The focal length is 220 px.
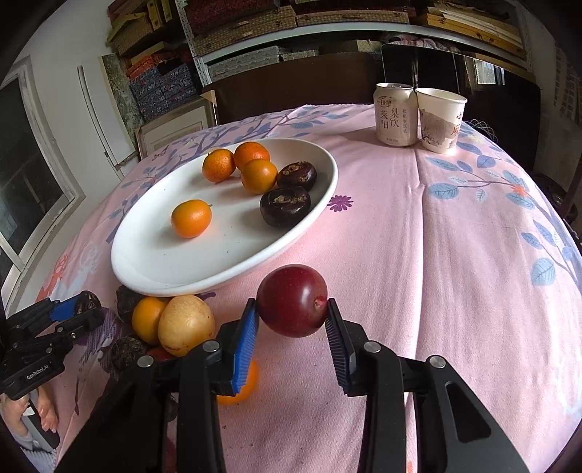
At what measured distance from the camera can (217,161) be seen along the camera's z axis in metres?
0.25

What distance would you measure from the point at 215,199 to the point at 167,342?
0.596 ft

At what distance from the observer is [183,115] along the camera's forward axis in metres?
0.99

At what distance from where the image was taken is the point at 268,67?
2.696 ft

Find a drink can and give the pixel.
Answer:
(395, 114)

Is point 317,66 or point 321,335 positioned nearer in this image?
point 321,335

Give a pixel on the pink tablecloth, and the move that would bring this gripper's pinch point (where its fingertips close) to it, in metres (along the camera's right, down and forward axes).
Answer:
[454, 237], offset (0.131, -0.046, 0.019)

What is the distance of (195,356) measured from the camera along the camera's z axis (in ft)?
0.22

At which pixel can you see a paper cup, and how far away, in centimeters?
(439, 119), 20.3 centimeters

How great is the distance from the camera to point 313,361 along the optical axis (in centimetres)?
12.0

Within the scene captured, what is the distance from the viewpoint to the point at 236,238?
194mm

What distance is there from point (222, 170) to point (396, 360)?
0.868ft

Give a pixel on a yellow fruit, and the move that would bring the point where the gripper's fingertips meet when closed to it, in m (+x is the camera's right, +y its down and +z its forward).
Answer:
[186,323], offset (-0.065, 0.009, -0.011)

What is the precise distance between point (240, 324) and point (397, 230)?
14.2 cm

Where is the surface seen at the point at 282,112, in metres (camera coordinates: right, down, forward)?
(-0.025, -0.324, 0.465)

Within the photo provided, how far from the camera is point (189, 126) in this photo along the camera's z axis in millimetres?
1030

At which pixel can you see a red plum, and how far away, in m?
(291,300), 0.100 m

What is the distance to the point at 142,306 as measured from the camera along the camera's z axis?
5.16 inches

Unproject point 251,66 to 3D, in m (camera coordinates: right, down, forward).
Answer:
(-0.210, -0.935, 0.858)

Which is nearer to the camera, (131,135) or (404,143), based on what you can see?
(404,143)

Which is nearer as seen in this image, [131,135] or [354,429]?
[354,429]

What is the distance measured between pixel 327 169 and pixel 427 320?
158 mm
